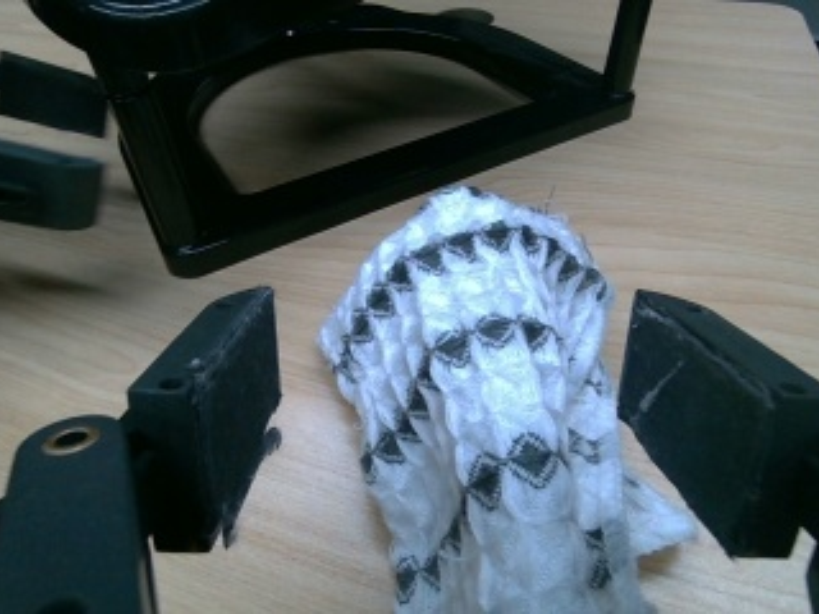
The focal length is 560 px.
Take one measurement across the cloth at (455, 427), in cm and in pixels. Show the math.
Physical span ≈ 7.6 cm
Opposite edges: (361, 454), (610, 383)
Apparent span = √((610 − 361)² + (454 − 383)²) = 259 px
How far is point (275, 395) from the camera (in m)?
0.103
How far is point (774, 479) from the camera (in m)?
0.071
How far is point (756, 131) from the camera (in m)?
0.300
